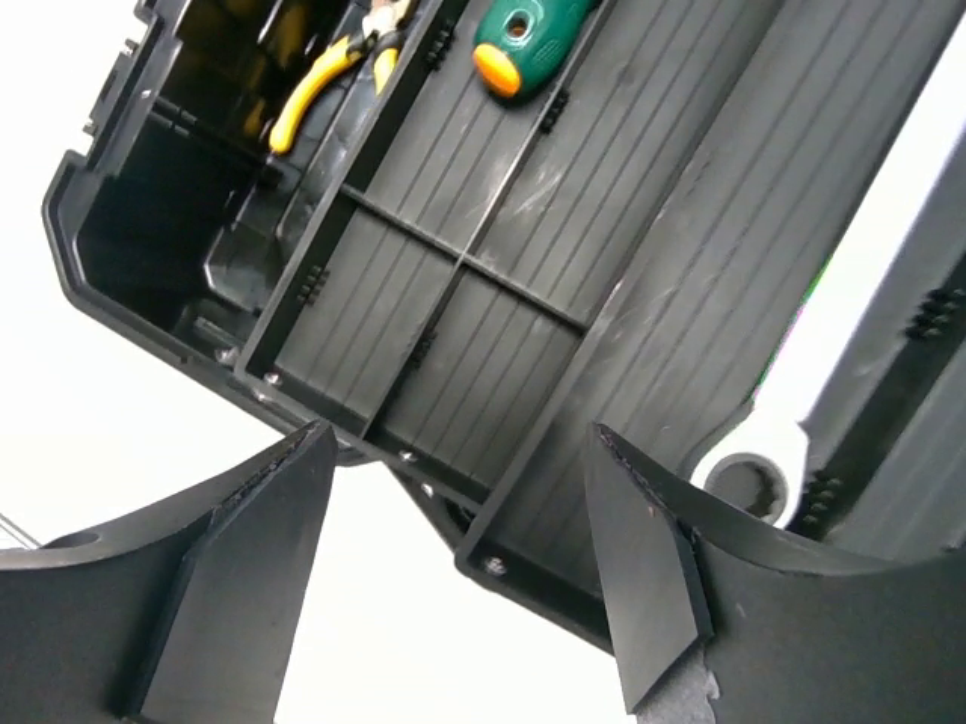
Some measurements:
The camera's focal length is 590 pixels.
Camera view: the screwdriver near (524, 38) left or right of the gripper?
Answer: Right
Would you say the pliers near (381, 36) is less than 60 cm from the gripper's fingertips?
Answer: Yes
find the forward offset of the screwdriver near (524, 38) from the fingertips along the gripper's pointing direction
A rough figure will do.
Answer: 14 cm
